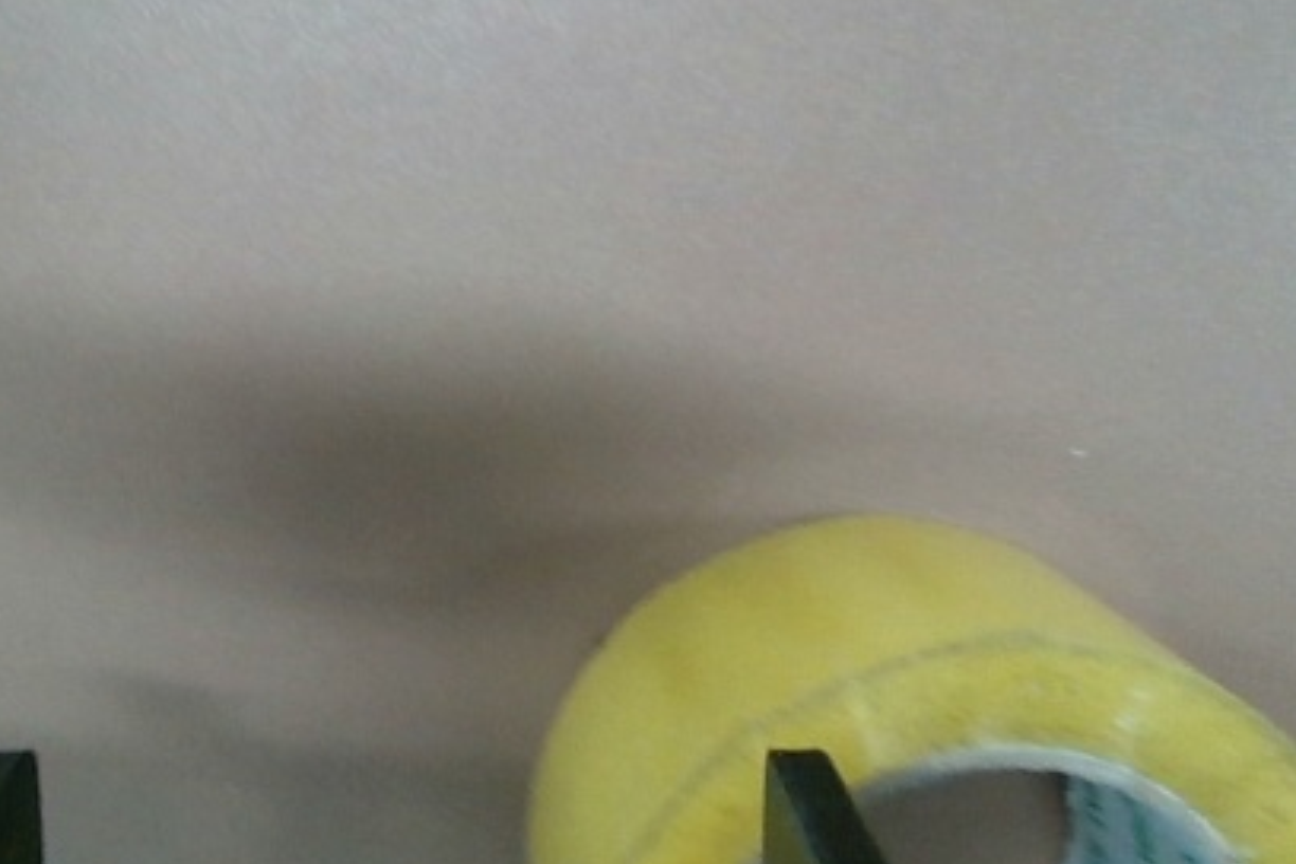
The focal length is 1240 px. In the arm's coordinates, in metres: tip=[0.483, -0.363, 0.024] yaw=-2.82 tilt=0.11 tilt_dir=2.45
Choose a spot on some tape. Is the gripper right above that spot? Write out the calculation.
Tape: at (913, 649)
Spot straight below the gripper: (406, 674)
Gap right in the picture ≈ 0.063 m
Gap up in the picture ≈ 0.022 m
Picture right, in the arm's axes = (cos(yaw), sin(yaw)) = (cos(-2.82), sin(-2.82)) = (-0.949, -0.316)
Picture up, in the arm's axes = (-sin(yaw), cos(yaw)) = (0.316, -0.949)
Move = gap right × picture right + gap up × picture up = 0.063 × (-0.949, -0.316) + 0.022 × (0.316, -0.949) = (-0.053, -0.041) m
New position = tip + move = (0.483, -0.363) + (-0.053, -0.041) = (0.430, -0.404) m
Length of the move = √((-0.053)² + (-0.041)²) = 0.067 m
Lined up (within 0.02 m)? 0.067 ≥ 0.02, so no
